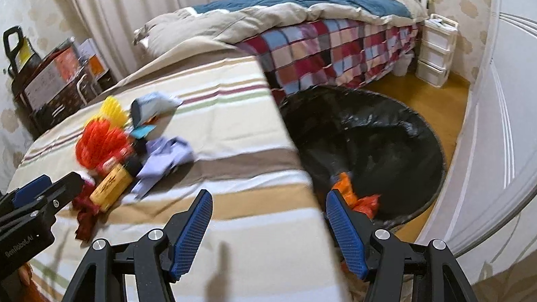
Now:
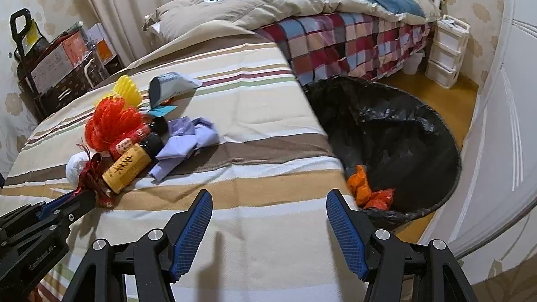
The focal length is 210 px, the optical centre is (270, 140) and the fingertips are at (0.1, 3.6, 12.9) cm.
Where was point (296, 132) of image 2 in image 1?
[265, 147]
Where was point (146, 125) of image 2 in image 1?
[130, 144]
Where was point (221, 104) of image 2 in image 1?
[198, 122]
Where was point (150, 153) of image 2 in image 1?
[131, 173]
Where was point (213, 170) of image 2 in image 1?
[188, 186]
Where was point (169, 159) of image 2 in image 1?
[148, 178]
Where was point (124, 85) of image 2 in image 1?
[110, 106]
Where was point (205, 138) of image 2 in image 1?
[180, 156]
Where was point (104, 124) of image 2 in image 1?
[92, 144]
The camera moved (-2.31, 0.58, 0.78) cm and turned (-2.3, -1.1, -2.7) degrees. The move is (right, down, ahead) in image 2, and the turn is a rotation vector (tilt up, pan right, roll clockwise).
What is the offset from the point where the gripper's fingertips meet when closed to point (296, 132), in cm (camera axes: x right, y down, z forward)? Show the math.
Same point in image 1: (265, 147)
Lens distortion: small
Without the rotation = (265, 147) rotated by (2.3, 1.1, 2.7) degrees = (269, 138)
Disparity in x = 269 − 296 = -27 px
Pixels from centre = 269 − 270 = -1 px
Depth = (focal length × move right − pixels from centre × move ahead) ÷ disparity = (210 × (-2.31) − (-1) × 0.78) ÷ (-27) = (-485.1 − (-0.78)) ÷ (-27) = -484.32 ÷ (-27) = 17.9 cm
Right of the camera = (x − centre x) × depth ÷ focal length = (296 − 270) × 17.9 ÷ 210 = 2.2 cm
Down from the camera = (y − centre y) × depth ÷ focal length = (132 − 140) × 17.9 ÷ 210 = -0.7 cm
From the fingertips = (right, down, depth) − fingertips = (2.2, -0.7, 17.9) − (0.1, 3.6, 12.9) = (2.1, -4.3, 5.0) cm
Between the fingers? no
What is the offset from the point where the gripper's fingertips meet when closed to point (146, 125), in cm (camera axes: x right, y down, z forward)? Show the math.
Same point in image 1: (130, 144)
Lens distortion: too large to triangulate
Estimated depth ≈ 18.5 cm
Right of the camera ≈ -12.5 cm
Down from the camera ≈ -1.5 cm
From the fingertips = (right, down, depth) − fingertips = (-12.5, -1.5, 18.5) − (0.1, 3.6, 12.9) = (-12.6, -5.1, 5.6) cm
Between the fingers? no
